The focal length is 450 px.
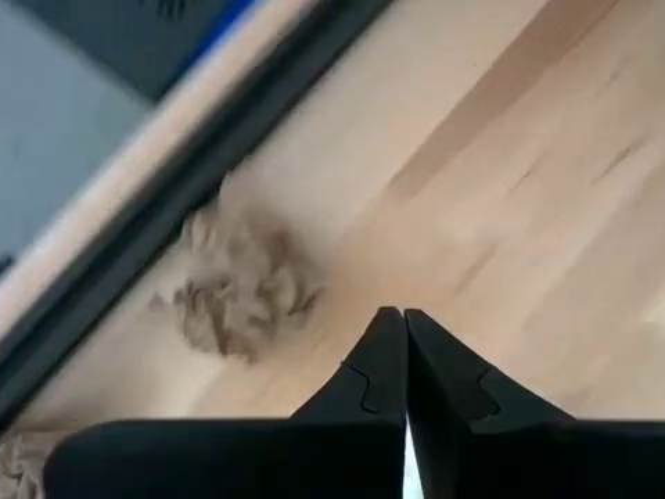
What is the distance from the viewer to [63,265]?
7.52 inches

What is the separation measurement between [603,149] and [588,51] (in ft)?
0.16

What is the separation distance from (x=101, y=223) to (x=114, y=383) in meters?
0.07

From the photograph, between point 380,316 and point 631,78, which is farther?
point 631,78

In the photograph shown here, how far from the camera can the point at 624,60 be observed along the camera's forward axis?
8.17 inches

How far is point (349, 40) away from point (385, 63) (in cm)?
1.9

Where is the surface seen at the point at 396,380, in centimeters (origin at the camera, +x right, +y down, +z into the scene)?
(1.0, 2.0, 6.8)

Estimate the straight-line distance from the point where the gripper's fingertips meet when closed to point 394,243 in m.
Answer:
0.10

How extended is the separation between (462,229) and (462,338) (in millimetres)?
51

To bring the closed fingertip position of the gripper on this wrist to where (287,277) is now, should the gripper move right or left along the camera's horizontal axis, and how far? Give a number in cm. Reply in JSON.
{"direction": "left", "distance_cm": 3.9}

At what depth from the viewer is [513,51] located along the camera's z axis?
0.680 ft

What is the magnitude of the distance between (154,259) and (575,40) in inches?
8.70

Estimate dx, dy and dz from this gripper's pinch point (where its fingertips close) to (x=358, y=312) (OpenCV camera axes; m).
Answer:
(-0.007, 0.009, 0.096)

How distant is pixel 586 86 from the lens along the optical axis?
0.679 ft

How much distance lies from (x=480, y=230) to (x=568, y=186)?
0.161 feet

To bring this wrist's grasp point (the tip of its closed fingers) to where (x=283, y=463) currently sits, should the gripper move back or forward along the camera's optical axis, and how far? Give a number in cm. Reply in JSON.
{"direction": "back", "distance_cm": 7.3}

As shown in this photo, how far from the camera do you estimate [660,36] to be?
0.684ft

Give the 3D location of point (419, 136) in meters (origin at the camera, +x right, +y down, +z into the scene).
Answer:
(0.041, -0.052, 0.207)

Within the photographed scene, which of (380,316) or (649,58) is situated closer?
(380,316)

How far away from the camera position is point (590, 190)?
0.676ft

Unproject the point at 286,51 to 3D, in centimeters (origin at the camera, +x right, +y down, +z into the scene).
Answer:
(-2.0, -8.6, 19.8)

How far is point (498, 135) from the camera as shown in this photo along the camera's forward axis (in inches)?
8.13

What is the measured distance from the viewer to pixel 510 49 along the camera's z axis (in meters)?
0.21

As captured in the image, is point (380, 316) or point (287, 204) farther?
point (287, 204)

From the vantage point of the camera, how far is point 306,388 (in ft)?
0.67
